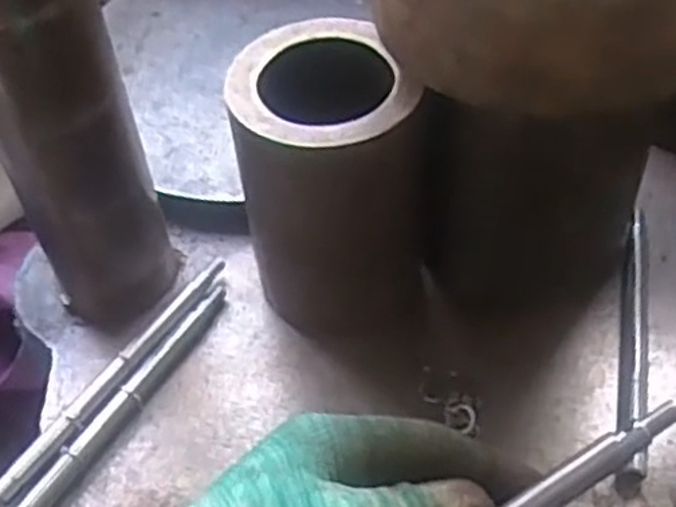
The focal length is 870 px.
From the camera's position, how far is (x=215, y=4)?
0.632m

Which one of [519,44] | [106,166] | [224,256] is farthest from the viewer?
[224,256]

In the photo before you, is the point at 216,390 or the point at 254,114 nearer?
the point at 254,114

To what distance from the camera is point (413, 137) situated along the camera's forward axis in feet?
1.252

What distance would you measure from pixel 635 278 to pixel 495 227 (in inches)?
3.44

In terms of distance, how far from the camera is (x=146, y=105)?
0.553 m

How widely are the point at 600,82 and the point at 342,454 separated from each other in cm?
16.3

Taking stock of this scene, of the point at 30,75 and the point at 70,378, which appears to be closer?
the point at 30,75

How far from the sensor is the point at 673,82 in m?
0.335

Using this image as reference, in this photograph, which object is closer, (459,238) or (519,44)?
(519,44)

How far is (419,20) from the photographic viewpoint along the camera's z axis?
0.335 m

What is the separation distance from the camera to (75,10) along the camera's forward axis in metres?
0.353

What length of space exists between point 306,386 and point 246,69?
0.160 metres

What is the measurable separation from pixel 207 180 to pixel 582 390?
0.240 meters

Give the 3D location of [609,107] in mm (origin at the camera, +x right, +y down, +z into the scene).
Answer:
(103, -55, 333)

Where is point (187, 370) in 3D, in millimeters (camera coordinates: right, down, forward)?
(-77, 60, 446)

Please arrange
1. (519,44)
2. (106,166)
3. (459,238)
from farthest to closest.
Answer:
(459,238) → (106,166) → (519,44)

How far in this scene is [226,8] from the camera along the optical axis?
2.060 feet

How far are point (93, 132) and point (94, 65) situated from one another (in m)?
0.030

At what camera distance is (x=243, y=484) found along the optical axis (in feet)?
0.909

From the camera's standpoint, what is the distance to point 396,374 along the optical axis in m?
0.448

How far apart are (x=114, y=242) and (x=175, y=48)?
0.209 metres

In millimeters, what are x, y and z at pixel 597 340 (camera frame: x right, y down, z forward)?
(133, 44, 447)
